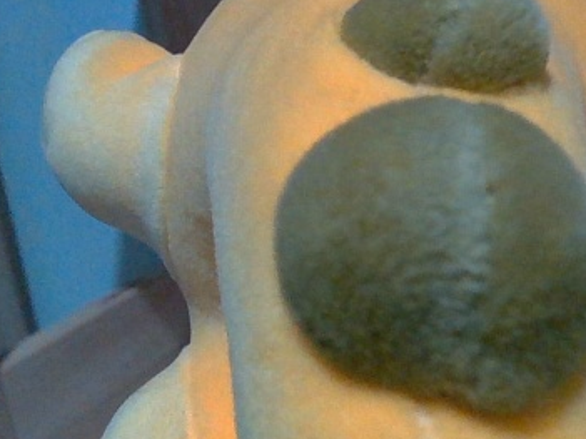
Judging by eye, the plump orange-yellow plush animal near column 459, row 309 is 5.3 centimeters from the camera.
In the depth comparison of the surface at column 351, row 177 and the surface at column 101, row 161, the closer one is the surface at column 351, row 177.
Measured from the camera, the farther of the surface at column 538, row 169 and the surface at column 95, row 116 is the surface at column 95, row 116.
The surface at column 348, row 231 appears at a camera distance of 5.6 centimeters.
From the viewpoint of this photo, the surface at column 419, row 9 is 6.4 centimeters away.
The 3D distance between the plump orange-yellow plush animal near column 459, row 309 and the surface at column 351, row 177 comes to 1.4 centimeters.
From the viewpoint of this photo, the surface at column 434, row 24 is 6.3 centimeters away.
The Euclidean distance from the surface at column 348, row 231 to the surface at column 538, row 169 measures 1.8 centimeters.
